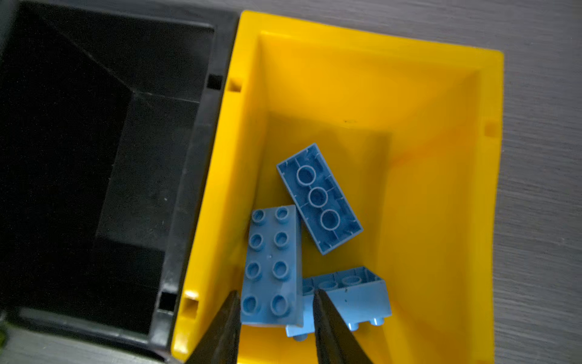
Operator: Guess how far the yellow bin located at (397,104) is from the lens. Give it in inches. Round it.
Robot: 5 in.
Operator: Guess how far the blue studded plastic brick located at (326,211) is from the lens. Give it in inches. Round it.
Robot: 5 in.
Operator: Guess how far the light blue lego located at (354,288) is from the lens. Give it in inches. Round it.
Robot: 5 in.
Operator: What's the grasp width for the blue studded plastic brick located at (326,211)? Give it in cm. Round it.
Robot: 3 cm.
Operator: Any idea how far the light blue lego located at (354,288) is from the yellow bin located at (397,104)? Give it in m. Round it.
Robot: 0.11 m.
